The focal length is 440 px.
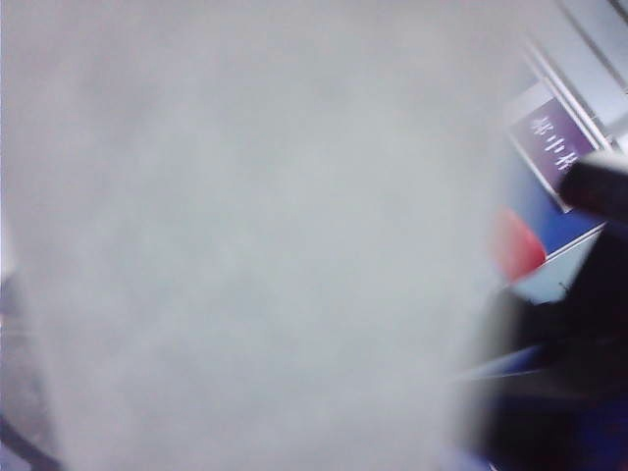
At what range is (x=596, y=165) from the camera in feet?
0.56

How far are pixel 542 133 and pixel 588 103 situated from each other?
4.43 inches

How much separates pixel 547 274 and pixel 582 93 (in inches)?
11.12

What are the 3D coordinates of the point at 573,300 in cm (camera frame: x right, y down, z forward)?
(10.8, 2.7, 19.2)

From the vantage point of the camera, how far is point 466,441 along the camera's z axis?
148mm

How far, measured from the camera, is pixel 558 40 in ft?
2.27

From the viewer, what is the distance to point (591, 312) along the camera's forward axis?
0.610ft

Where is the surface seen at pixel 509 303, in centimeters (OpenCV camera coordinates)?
(8.0, 2.9, 19.2)

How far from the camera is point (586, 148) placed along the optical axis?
631mm

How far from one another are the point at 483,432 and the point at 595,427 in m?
0.04

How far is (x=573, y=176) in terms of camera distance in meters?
0.18

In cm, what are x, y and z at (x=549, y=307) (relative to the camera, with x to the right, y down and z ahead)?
(9.6, 3.0, 18.9)

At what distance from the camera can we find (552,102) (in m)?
0.64

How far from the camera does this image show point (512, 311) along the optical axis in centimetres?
18.8

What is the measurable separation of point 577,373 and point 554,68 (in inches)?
26.65

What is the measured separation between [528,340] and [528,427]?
3.3 cm

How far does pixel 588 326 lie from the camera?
184 mm
